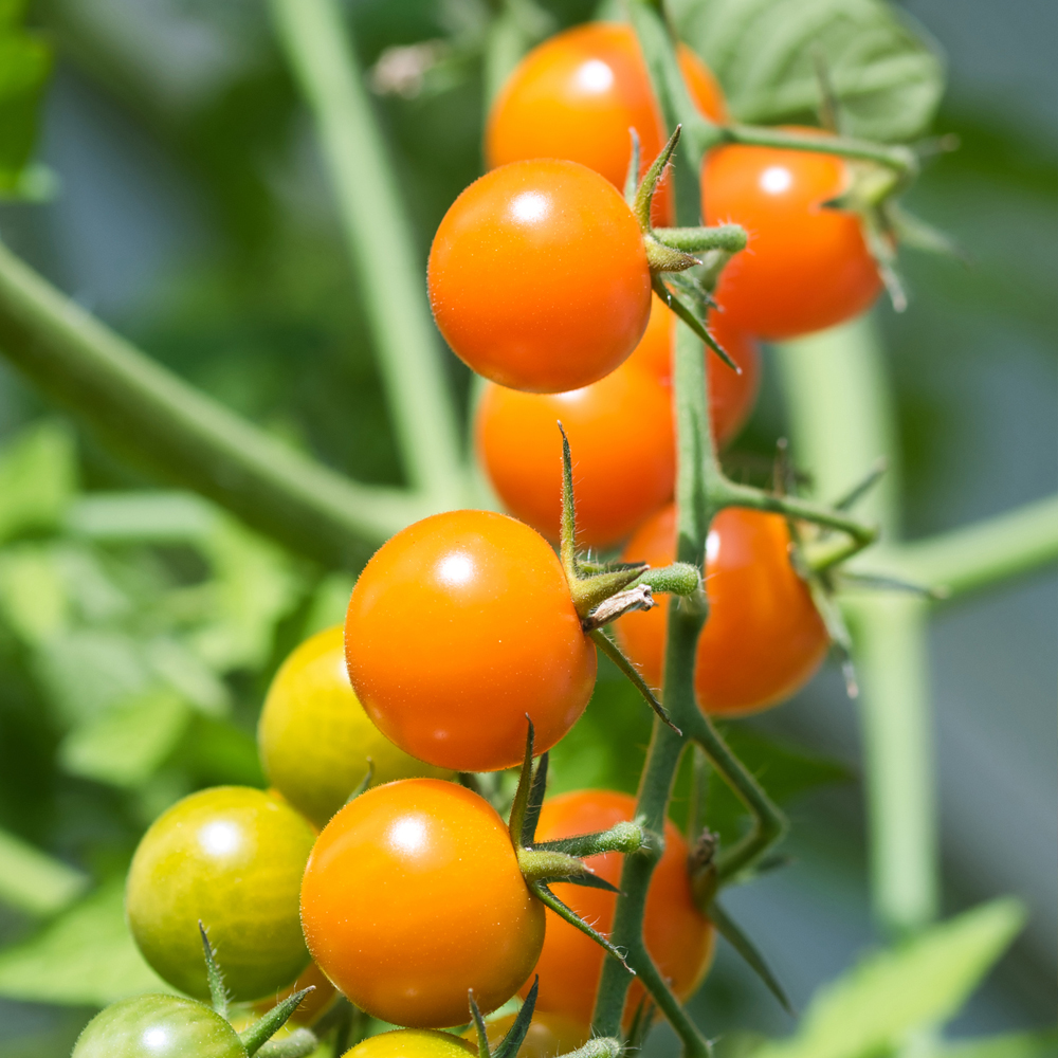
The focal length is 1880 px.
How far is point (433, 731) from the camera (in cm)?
19.5
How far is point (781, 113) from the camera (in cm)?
30.2
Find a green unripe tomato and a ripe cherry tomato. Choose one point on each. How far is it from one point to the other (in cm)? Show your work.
Green unripe tomato: at (222, 892), depth: about 21.1 cm
Ripe cherry tomato: at (468, 642), depth: about 19.2 cm
Offset across the image: about 4.0 cm
Depth offset = 21.1 - 19.2 = 1.9 cm
Total distance = sqrt(offset across the image^2 + depth offset^2) = sqrt(4.0^2 + 1.9^2) = 4.4 cm
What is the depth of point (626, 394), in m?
0.240
